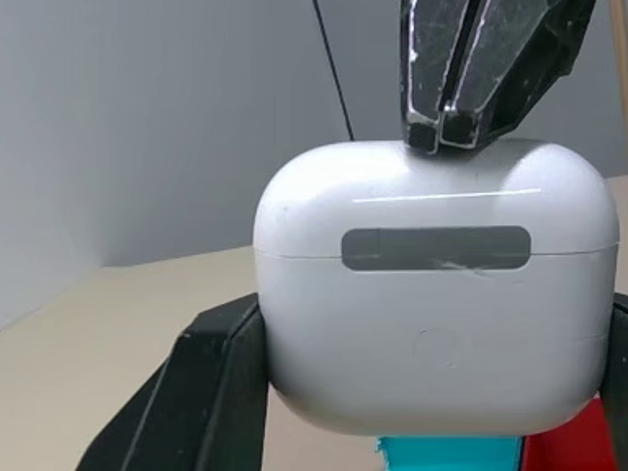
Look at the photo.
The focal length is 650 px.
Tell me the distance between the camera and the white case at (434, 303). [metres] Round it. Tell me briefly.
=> Depth: 0.09 metres.
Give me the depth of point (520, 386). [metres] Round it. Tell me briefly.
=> Point (520, 386) sits about 0.09 metres away.
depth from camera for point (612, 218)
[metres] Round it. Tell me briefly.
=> Estimated at 0.08 metres.
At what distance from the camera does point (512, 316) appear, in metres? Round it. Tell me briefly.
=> About 0.08 metres from the camera.
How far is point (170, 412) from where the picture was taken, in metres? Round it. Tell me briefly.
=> Estimated at 0.07 metres.
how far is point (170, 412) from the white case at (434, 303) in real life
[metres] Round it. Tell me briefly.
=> It comes to 0.04 metres.
